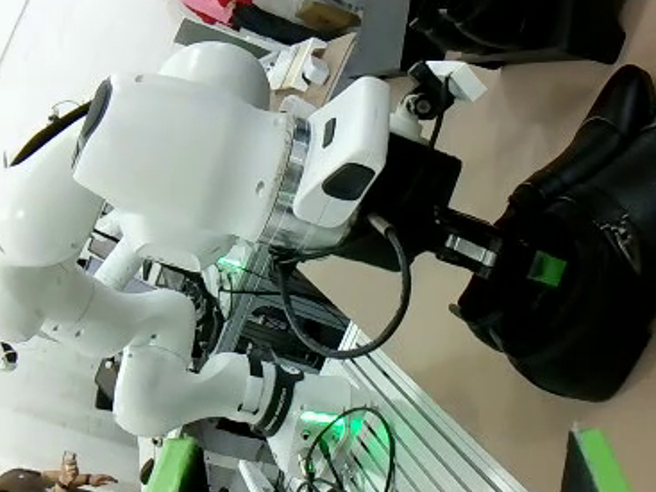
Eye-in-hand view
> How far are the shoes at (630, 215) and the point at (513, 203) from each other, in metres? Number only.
0.100
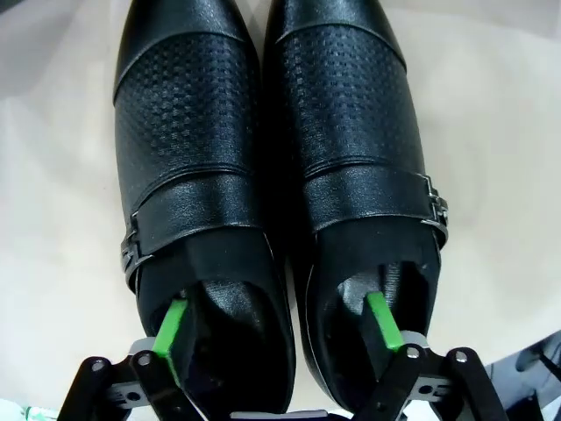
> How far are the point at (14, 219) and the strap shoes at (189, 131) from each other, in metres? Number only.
0.190
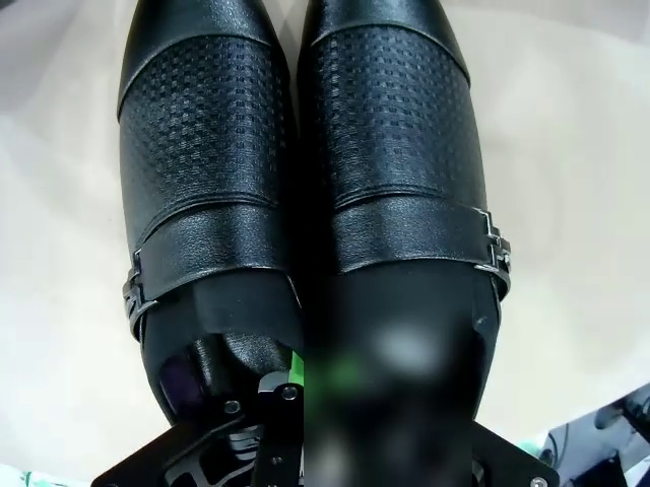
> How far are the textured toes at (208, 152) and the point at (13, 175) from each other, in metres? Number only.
0.167
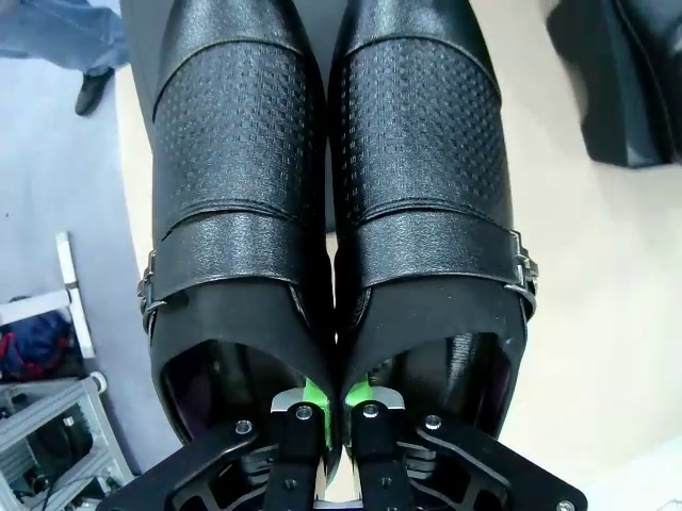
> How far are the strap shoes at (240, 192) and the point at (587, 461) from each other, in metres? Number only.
0.495
